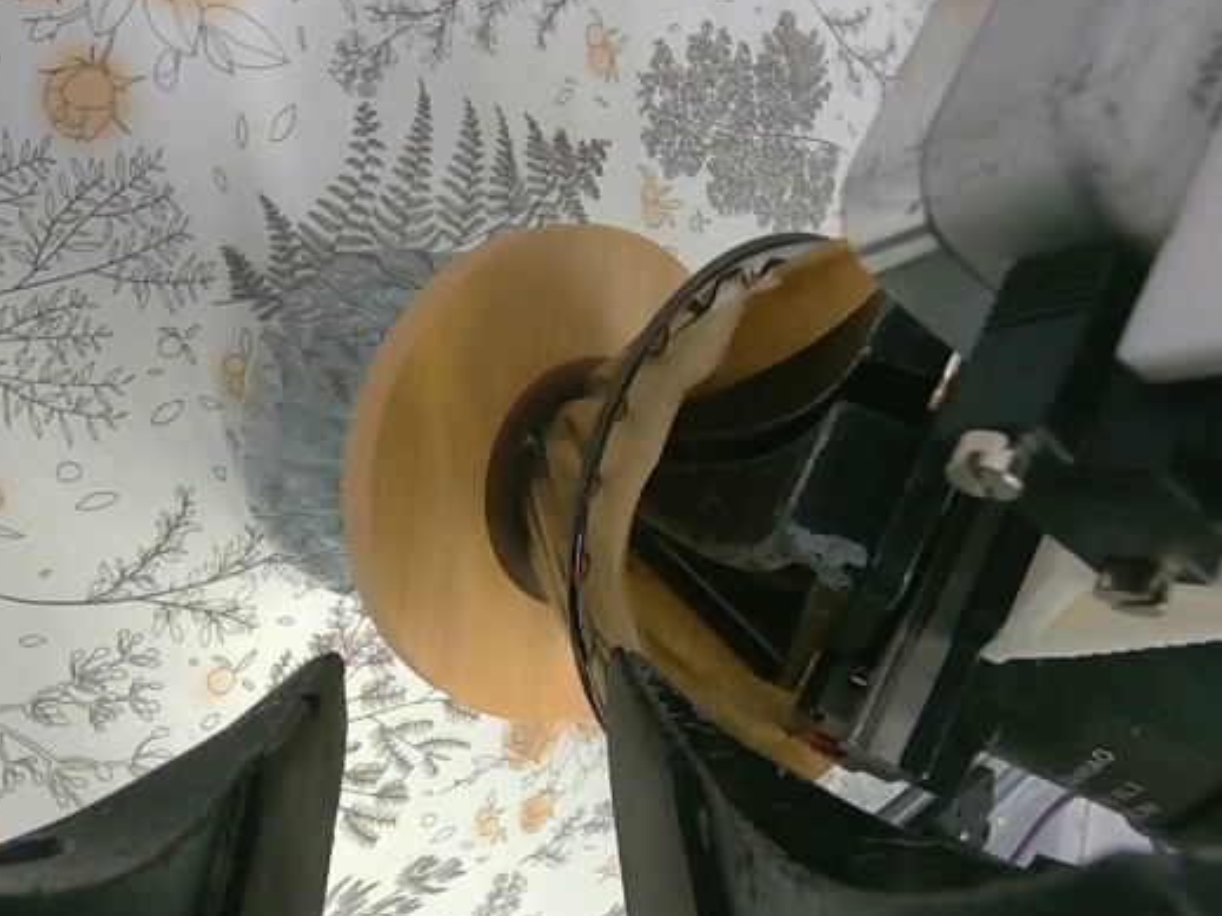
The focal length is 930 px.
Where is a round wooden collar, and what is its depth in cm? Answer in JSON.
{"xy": [530, 304], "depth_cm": 19.8}
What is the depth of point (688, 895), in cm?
8.8
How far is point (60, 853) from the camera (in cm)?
7.1
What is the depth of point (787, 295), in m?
0.161
